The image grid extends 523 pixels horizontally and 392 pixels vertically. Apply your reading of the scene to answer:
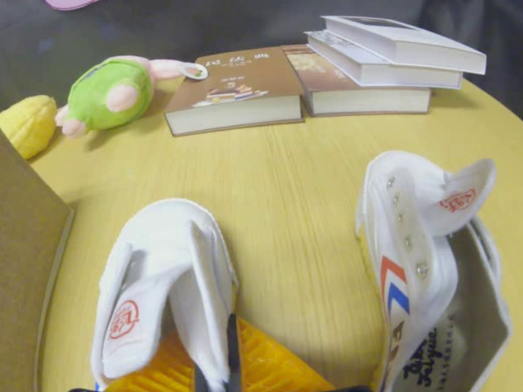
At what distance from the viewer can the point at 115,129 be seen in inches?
15.75

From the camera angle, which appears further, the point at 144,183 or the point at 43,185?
the point at 144,183

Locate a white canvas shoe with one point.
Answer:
(166, 275)

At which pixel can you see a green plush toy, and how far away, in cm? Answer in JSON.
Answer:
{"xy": [114, 92], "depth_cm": 31.3}

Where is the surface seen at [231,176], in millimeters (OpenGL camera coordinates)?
(-29, 21, -274)

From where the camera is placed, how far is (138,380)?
0.071 metres

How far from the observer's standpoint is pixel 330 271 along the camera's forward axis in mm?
185

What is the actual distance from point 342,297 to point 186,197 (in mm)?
170

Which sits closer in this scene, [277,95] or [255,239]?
[255,239]

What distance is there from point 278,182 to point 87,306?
0.207 metres

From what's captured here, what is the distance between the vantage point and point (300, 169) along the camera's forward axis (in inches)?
10.77

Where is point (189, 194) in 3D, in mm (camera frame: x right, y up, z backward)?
(-68, 2, -260)

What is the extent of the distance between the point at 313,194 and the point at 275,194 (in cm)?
3.3

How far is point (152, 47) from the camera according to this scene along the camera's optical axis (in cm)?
64.8

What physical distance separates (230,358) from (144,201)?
20.5 cm

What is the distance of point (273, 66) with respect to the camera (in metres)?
0.402

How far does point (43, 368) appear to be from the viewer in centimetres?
12.5

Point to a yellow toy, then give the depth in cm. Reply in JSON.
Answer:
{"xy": [30, 124], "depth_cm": 35.5}

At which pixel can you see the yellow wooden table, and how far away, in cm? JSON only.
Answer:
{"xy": [285, 181], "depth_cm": 26.1}

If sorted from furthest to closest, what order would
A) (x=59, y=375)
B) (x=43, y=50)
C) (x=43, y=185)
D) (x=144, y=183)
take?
(x=43, y=50) > (x=144, y=183) > (x=43, y=185) > (x=59, y=375)

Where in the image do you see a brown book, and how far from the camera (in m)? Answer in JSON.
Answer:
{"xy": [235, 90], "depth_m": 0.340}

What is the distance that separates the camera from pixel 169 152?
0.320 m
